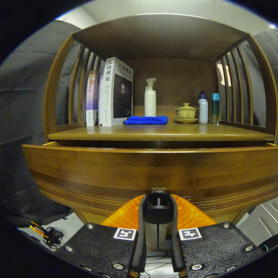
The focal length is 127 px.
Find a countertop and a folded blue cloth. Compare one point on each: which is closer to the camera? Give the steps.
Countertop: pixel (216, 134), depth ≈ 21.4 cm
Folded blue cloth: pixel (146, 120), depth ≈ 40.4 cm
Depths: 21.4 < 40.4
Closer: countertop
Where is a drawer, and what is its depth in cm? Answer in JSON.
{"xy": [158, 171], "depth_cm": 14.7}
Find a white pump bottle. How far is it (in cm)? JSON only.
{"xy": [150, 98], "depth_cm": 43.1}
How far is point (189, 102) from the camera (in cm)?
53.3
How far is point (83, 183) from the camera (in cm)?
16.0
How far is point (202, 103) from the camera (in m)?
0.410
